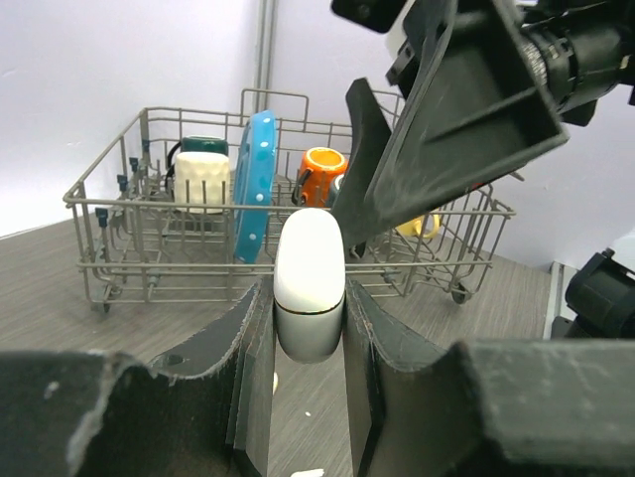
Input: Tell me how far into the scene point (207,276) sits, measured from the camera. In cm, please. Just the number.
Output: 54.2
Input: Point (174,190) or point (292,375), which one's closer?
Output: point (292,375)
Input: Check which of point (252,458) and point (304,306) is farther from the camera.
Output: point (304,306)
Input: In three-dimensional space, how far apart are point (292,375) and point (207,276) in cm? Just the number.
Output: 20.2
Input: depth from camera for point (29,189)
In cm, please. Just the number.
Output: 60.0
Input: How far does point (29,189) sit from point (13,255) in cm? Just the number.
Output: 13.2
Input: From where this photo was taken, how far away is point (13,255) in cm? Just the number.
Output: 52.3
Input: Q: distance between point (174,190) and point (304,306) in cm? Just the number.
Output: 55.8
